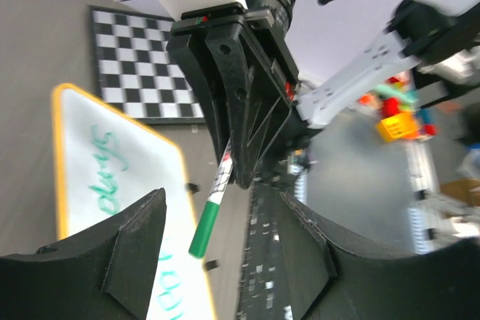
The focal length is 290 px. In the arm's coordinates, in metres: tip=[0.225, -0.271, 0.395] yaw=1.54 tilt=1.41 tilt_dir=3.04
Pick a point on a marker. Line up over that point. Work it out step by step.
Marker: at (200, 241)
Going straight down, the gripper lands at: (138, 284)
Offset right in the image ~ 0.012 m
Offset up in the image ~ -0.005 m (measured in the arm's xy plane; from this camera angle, the point appears above the landing spot)
Image right, in the arm's axes = (cos(yaw), sin(yaw)) = (cos(1.54), sin(1.54)) = (0.031, 1.000)
Image up, in the arm's axes = (-sin(yaw), cos(yaw)) = (-1.000, 0.031)
Move = offset right * image right + offset up * image up = 0.012 * (0.031, 1.000) + (-0.005) * (-1.000, 0.031) = (0.005, 0.012) m
New position = tip + move = (0.225, -0.271) + (0.005, 0.012) = (0.230, -0.259) m
Length of the move = sqrt(0.005**2 + 0.012**2) = 0.013 m
Lined up to begin with (within 0.02 m)? 0.013 < 0.02, so yes
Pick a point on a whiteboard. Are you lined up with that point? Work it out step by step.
Whiteboard: at (117, 161)
Going straight down, the gripper lands at: (138, 284)
Offset right in the image ~ -0.061 m
Offset up in the image ~ 0.118 m
Image right, in the arm's axes = (cos(yaw), sin(yaw)) = (cos(1.54), sin(1.54)) = (0.031, 1.000)
Image up, in the arm's axes = (-sin(yaw), cos(yaw)) = (-1.000, 0.031)
Move = offset right * image right + offset up * image up = -0.061 * (0.031, 1.000) + 0.118 * (-1.000, 0.031) = (-0.120, -0.057) m
New position = tip + move = (0.225, -0.271) + (-0.120, -0.057) = (0.105, -0.328) m
Length of the move = sqrt((-0.120)**2 + (-0.057)**2) = 0.133 m
Lined up (within 0.02 m)? 0.133 >= 0.02, so no
